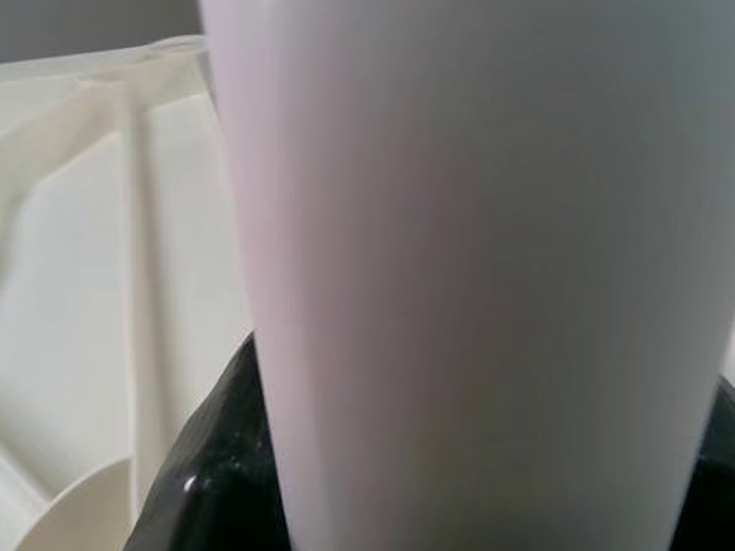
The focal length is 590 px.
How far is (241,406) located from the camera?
63 millimetres

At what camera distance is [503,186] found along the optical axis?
4.6cm

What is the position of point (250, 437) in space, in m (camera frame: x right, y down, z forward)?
(-0.012, 0.016, 0.060)

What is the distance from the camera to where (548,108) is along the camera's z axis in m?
0.04

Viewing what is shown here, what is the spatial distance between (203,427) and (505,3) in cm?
4.9

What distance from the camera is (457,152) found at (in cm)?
4.5

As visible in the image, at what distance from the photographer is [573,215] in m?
0.05

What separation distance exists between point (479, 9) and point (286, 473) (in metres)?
0.04

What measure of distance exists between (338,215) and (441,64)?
15 millimetres

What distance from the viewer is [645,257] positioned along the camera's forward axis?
50mm

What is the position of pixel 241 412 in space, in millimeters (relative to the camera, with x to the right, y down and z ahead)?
(-13, 14, 63)

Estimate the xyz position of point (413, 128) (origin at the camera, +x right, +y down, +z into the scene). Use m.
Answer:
(0.004, -0.012, 0.045)

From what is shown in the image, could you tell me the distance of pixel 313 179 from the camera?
50 mm

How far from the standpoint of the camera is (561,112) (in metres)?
0.04

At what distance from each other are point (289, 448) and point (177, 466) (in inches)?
0.47

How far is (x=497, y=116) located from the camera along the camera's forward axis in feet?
0.14
